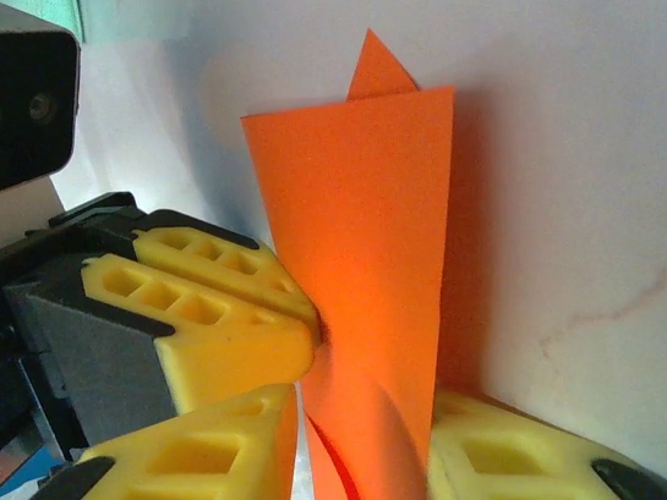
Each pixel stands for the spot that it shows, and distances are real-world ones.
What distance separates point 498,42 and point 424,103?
0.013 metres

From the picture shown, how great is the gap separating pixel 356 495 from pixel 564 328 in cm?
9.1

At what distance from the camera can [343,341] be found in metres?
0.118

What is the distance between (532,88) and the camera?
0.058 m

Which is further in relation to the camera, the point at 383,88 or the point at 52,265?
the point at 52,265

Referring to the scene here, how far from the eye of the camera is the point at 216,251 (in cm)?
15.6

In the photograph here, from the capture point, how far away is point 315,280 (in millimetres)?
126

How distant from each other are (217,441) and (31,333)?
83 millimetres

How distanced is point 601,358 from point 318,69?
7.5 centimetres

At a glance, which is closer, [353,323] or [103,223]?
[353,323]

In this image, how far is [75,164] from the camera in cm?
66.6

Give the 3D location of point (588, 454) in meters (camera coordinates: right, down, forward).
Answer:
(0.035, 0.028, 0.065)

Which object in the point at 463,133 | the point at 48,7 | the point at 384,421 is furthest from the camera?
the point at 48,7

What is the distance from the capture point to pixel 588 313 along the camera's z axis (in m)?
0.061

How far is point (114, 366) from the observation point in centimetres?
11.8

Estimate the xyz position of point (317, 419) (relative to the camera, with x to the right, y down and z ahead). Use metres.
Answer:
(-0.005, 0.053, 0.152)

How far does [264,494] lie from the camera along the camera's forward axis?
6.7cm

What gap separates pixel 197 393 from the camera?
0.379 feet

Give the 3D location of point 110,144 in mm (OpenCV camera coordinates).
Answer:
(-238, -113, 514)

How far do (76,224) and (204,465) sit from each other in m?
0.109

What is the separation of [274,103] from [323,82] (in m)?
0.027

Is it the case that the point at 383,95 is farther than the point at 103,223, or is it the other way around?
the point at 103,223

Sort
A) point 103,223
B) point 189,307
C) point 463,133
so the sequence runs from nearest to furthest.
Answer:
point 463,133 → point 189,307 → point 103,223
